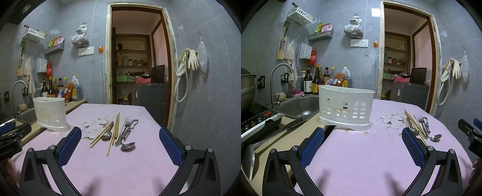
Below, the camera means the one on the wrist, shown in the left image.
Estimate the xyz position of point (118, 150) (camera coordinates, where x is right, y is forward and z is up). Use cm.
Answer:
(-0.2, 23.1, -13.7)

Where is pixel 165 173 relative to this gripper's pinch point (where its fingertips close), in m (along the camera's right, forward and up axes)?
(0.099, 0.004, -0.120)

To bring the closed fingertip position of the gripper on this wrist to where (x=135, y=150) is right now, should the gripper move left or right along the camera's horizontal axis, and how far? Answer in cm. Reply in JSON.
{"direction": "right", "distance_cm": 4.4}

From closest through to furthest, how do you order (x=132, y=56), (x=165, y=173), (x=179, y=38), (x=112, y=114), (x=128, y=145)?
(x=165, y=173) < (x=128, y=145) < (x=112, y=114) < (x=179, y=38) < (x=132, y=56)

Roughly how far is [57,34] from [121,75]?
155.1 cm

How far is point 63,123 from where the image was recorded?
1.006 ft

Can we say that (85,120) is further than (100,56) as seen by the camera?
No

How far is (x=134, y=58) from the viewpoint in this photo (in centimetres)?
206.6

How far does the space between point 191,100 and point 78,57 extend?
1223 mm

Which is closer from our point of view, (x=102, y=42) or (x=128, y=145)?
(x=128, y=145)

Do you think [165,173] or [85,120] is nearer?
[165,173]

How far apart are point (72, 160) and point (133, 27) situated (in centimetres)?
256.3

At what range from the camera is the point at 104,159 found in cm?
19.4

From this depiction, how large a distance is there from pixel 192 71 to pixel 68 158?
1.021m

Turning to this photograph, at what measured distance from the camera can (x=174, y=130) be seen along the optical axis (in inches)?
37.43

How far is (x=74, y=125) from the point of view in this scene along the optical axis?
0.371m

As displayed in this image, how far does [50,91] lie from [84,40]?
59.3cm

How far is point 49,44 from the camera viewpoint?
0.692 m

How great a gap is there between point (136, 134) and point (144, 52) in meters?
2.184

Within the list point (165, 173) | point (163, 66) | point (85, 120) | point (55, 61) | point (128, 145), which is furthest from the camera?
point (163, 66)

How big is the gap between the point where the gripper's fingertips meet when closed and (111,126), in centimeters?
25.6

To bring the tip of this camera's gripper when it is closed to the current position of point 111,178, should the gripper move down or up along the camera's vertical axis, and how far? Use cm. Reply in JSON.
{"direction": "down", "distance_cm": 12.1}

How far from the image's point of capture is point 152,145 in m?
0.240

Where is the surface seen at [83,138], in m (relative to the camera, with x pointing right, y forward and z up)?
(-0.118, 0.276, -0.125)

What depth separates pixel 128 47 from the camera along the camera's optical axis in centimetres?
200.7

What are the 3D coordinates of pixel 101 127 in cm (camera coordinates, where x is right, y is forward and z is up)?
(-7.3, 36.1, -10.8)

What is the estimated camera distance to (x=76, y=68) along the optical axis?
857 mm
